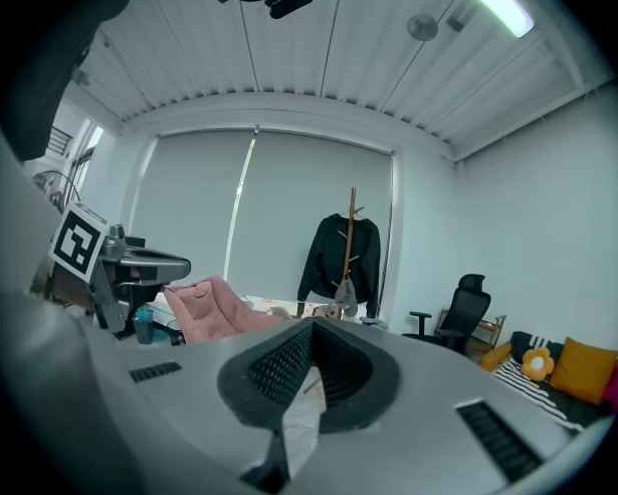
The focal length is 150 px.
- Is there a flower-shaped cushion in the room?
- Yes, on the right.
- closest to cam between the point at (190, 258) and the black jacket seen at (340, 257)?
- The black jacket seen at (340, 257)
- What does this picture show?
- It shows a fisheye view of a bright white room, with a dark gripper in the foreground and furniture such as chairs and a coat rack beyond it.
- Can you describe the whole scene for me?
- A wide-angle camera looks past a dark, textured gripper into a white room with a corrugated ceiling and large pale blinds. A pink padded seat and a wooden stand with dark clothing are near the blinds, and a black-and-white square marker is on the left. On the right are a black office chair and a seat with colourful cushions, including one shaped like a flower.
